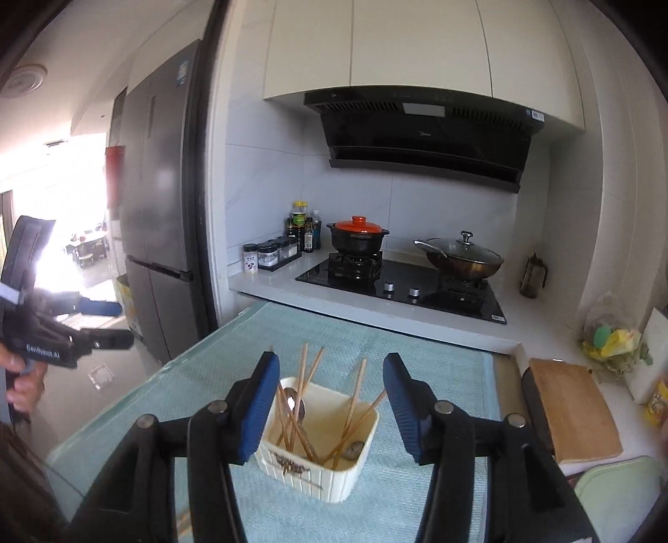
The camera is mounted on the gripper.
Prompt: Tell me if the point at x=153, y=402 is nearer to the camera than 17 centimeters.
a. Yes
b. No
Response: b.

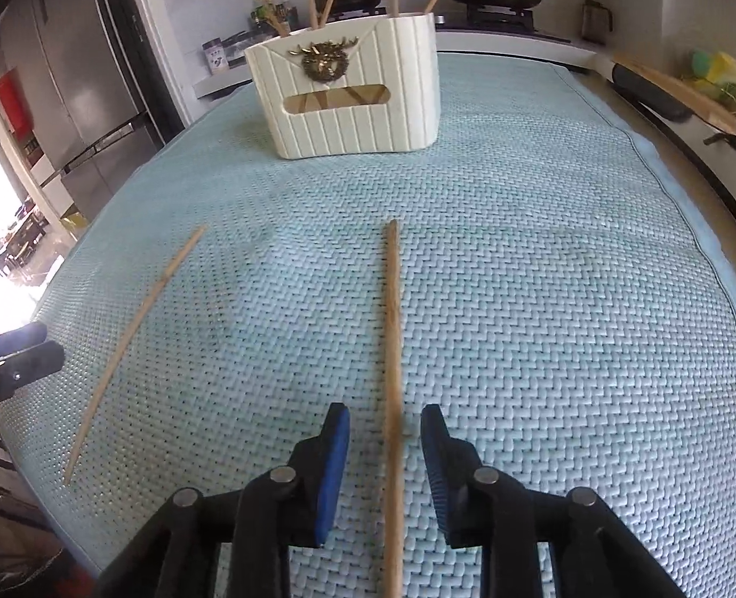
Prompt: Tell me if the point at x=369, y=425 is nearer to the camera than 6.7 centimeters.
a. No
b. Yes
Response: a.

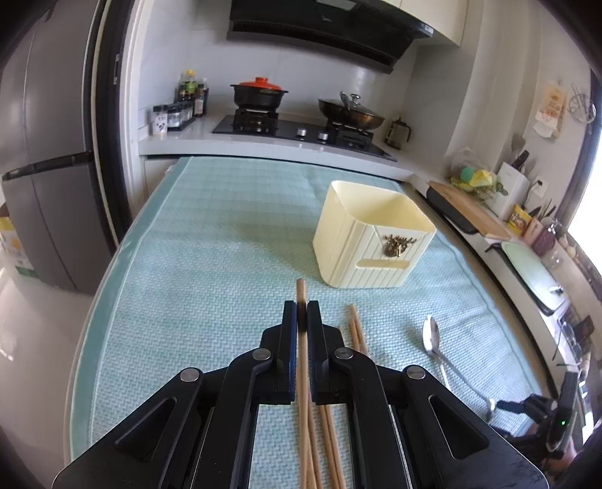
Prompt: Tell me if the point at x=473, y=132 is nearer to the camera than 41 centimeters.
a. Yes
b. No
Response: b.

